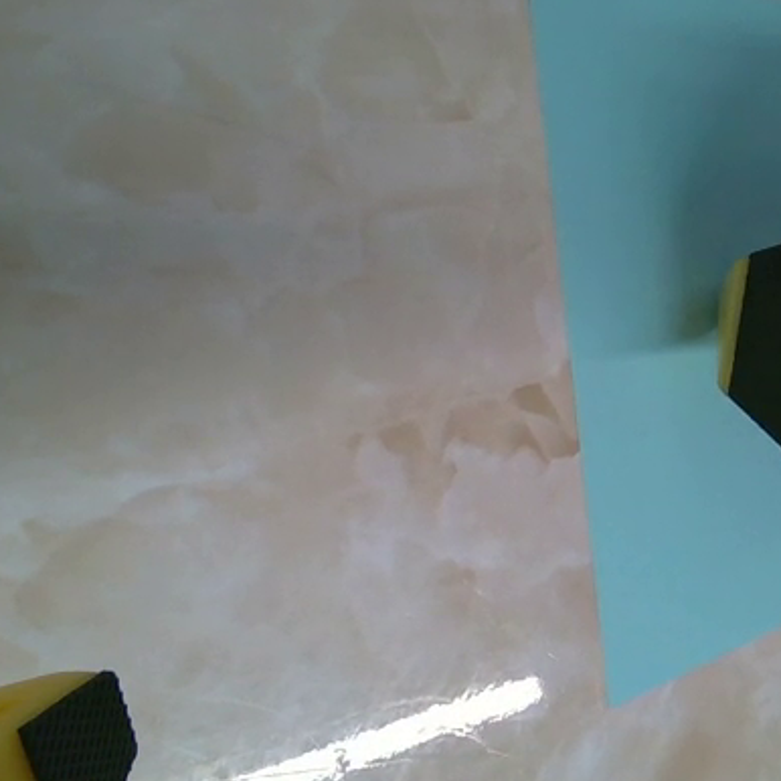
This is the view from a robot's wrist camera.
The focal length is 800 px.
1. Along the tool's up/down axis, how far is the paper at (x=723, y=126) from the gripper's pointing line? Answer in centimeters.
Estimate: 4.9 centimetres up.
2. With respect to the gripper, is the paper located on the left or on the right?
The answer is right.
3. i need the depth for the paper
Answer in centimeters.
Depth: 23.3 centimetres.
